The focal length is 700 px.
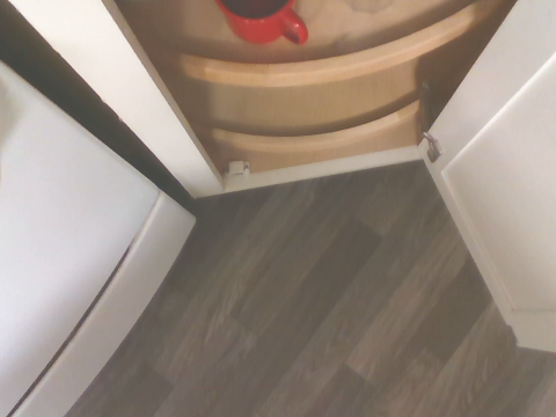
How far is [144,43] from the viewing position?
0.755m

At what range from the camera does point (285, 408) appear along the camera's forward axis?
1.142 meters

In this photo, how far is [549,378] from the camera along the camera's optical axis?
3.716ft

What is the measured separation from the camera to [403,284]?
1161mm

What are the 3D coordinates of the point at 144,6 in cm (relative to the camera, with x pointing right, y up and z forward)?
(-14.7, 22.2, 76.5)

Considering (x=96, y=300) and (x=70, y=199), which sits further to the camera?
(x=96, y=300)

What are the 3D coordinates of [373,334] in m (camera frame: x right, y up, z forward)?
(0.155, -0.205, 1.152)

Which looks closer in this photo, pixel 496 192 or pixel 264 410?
pixel 496 192

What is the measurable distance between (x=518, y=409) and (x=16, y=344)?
0.782 meters

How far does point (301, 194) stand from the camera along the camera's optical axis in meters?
1.187

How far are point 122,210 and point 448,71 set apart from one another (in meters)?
0.514

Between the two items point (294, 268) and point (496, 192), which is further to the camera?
point (294, 268)

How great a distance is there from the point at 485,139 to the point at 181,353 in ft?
2.021

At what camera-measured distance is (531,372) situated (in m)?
1.134

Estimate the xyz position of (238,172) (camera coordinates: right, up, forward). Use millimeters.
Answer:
(-62, 57, 1091)

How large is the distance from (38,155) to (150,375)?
0.663 m

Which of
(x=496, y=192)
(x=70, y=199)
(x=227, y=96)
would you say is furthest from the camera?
(x=227, y=96)

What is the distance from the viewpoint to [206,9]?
0.763 meters

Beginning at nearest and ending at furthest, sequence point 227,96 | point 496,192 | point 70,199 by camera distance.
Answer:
point 70,199 < point 496,192 < point 227,96

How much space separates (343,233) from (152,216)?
1.312 ft

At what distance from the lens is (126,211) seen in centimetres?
80.9

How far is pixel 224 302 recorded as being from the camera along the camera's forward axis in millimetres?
1167

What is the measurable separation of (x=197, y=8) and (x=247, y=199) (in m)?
0.472
